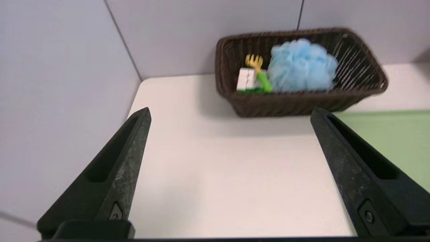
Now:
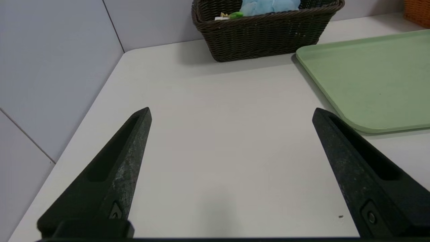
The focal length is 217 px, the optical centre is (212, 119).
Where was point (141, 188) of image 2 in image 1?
out of view
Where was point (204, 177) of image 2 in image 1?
out of view
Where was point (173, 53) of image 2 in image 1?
[192, 94]
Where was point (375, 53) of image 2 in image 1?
[408, 135]
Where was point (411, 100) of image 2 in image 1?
out of view
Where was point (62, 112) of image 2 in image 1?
hidden
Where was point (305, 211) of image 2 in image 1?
out of view
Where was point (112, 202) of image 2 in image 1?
on the gripper
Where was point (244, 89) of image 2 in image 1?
[263, 167]
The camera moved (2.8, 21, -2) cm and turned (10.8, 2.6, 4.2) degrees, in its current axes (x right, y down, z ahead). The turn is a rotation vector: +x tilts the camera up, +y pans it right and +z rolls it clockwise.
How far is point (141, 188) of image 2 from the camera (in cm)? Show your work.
Match in image 1: out of view, so can't triangulate
Depth by eye ≈ 27.3 cm
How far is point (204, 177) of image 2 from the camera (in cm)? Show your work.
Match in image 1: out of view, so can't triangulate
Depth by eye ≈ 27.3 cm
